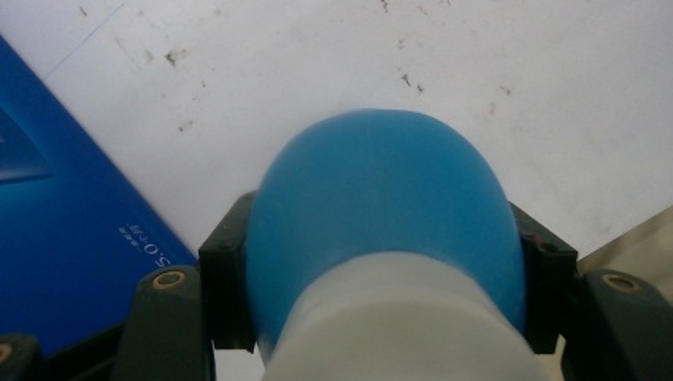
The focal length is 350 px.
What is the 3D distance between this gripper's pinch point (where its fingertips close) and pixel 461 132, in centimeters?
12.7

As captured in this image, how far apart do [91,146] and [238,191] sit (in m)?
0.091

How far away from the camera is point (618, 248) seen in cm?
23.1

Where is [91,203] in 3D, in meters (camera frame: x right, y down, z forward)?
(-0.130, 0.007, 0.181)

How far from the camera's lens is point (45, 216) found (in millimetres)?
155

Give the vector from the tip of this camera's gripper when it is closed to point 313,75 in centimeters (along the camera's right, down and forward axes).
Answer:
(-2.3, -7.6, 8.9)

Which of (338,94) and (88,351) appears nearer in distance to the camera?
(88,351)

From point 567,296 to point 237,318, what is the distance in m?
0.076

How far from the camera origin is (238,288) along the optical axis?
3.20 inches

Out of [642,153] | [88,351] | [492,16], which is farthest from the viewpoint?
[642,153]

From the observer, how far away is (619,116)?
8.40 inches

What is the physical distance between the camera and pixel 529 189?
223mm

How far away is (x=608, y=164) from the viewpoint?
8.64 inches

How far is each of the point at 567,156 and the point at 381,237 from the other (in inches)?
7.92

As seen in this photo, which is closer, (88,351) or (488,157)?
(88,351)

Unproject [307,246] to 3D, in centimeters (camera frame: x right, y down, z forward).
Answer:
(-0.7, 1.2, 7.7)

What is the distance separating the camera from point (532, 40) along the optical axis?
20.2 cm

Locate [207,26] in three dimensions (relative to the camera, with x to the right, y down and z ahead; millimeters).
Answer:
(-75, -95, 197)

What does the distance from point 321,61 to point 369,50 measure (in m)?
0.028

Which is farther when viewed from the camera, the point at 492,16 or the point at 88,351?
the point at 492,16

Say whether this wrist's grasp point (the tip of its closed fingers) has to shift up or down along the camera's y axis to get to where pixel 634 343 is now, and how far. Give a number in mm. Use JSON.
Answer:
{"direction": "down", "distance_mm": 17}

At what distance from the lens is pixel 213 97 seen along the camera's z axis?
0.206 m

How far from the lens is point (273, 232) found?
3.26 inches

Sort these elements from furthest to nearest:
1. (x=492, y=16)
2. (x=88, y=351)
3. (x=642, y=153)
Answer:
(x=642, y=153) > (x=492, y=16) > (x=88, y=351)

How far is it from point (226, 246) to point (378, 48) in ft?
0.529

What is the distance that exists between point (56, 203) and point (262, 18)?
143 millimetres

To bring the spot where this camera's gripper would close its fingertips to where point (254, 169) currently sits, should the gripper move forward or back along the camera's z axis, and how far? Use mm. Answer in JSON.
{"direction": "forward", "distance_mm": 102}
